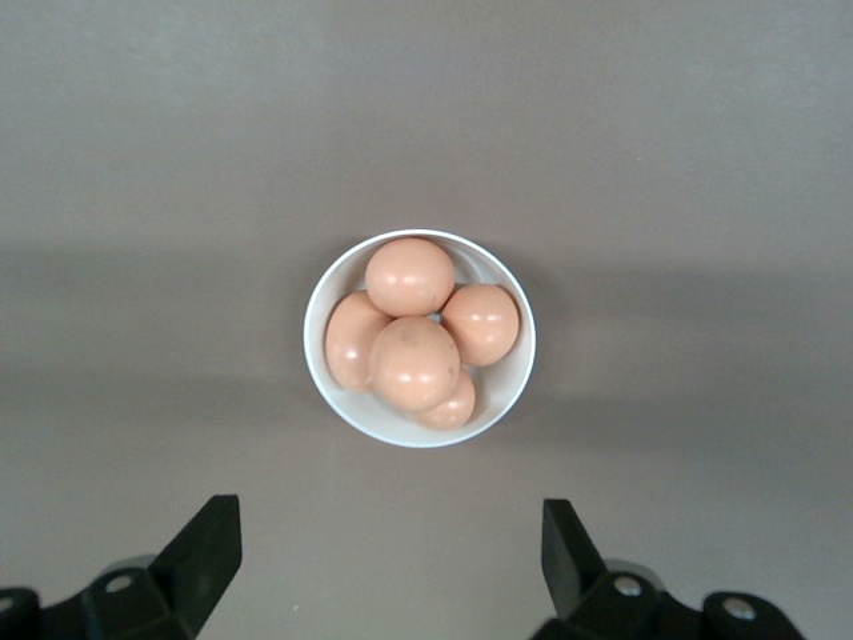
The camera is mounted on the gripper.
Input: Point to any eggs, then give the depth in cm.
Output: (413, 363), 23.0 cm
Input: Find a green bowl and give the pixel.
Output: I'd need a view that shows the green bowl, and this one doesn't.
